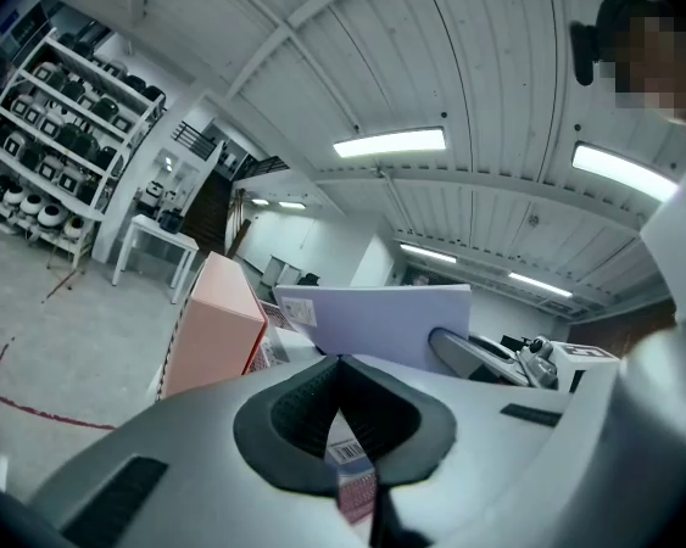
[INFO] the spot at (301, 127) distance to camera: 2.14 m.
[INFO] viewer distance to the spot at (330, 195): 3.71 m.
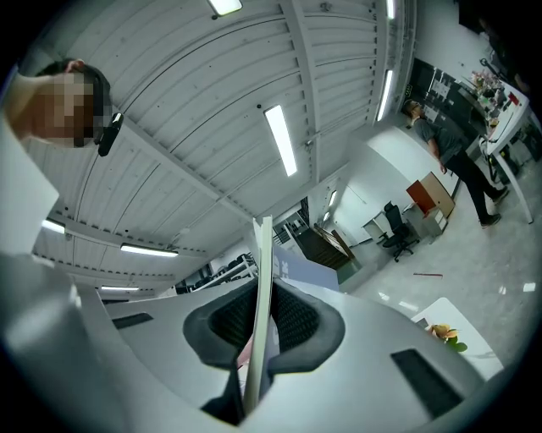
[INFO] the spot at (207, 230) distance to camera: 2.91 m.
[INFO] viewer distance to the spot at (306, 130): 2.01 m.
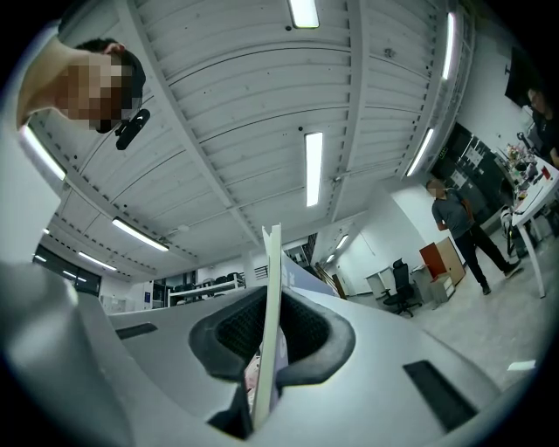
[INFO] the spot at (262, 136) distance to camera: 1.46 m.
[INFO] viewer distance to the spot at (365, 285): 4.07 m.
